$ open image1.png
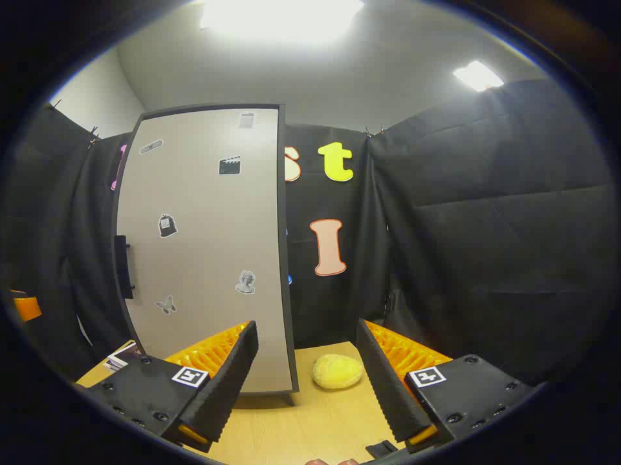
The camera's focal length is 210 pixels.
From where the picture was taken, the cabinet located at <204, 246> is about 356 millimeters away.
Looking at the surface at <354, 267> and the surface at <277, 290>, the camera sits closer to the surface at <277, 290>.
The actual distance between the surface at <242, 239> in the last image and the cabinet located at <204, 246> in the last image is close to 77 millimeters.
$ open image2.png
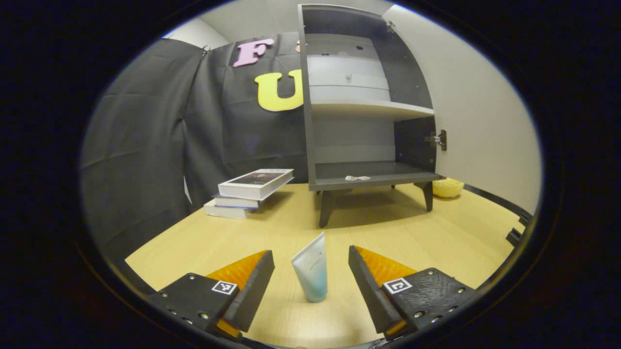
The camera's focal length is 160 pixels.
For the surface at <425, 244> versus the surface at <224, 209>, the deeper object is the surface at <224, 209>.
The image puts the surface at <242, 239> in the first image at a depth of 378 millimeters.
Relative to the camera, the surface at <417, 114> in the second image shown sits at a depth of 328 millimeters.
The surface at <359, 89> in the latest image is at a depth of 539 millimeters.
